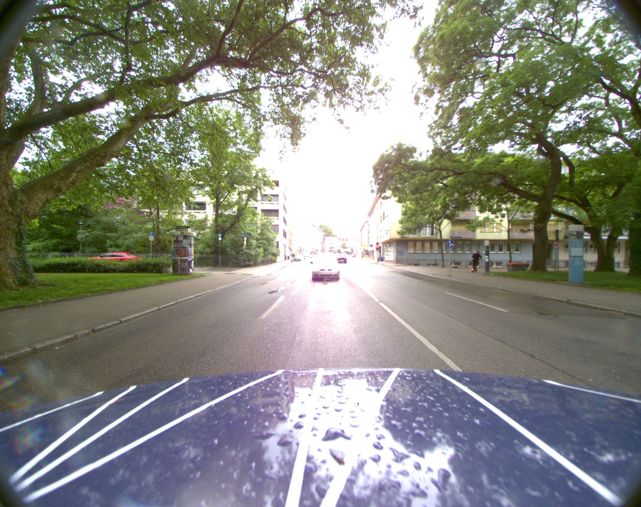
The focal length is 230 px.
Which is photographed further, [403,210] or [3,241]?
[403,210]

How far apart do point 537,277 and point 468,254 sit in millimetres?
24240

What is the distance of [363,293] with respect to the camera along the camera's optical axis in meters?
9.19

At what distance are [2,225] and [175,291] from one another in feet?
16.6

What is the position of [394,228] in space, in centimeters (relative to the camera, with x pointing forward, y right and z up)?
(3350, 1083, 402)

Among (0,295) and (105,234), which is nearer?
(0,295)

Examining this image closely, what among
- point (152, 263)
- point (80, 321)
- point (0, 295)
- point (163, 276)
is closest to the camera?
point (80, 321)

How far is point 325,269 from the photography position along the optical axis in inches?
511

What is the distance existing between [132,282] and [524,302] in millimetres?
16574

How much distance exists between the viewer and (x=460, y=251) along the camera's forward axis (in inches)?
1378

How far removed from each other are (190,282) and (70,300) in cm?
547

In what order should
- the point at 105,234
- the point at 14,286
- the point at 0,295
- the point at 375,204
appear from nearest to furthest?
the point at 0,295 < the point at 14,286 < the point at 105,234 < the point at 375,204

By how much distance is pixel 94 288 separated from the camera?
8.77 m

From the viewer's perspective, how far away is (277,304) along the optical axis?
768 cm

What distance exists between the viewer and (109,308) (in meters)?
6.76

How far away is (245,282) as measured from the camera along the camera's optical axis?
13.8 m

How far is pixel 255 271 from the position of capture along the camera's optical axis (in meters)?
21.2

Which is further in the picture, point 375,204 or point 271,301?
point 375,204

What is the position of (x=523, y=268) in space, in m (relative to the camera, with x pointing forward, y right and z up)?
(16.72, 15.02, -0.92)

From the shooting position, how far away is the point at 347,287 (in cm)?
1099

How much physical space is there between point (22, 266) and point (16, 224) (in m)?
1.35

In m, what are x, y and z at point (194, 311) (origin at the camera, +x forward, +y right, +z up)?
(6.98, -3.95, -1.70)

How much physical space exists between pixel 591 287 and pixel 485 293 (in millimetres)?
4366
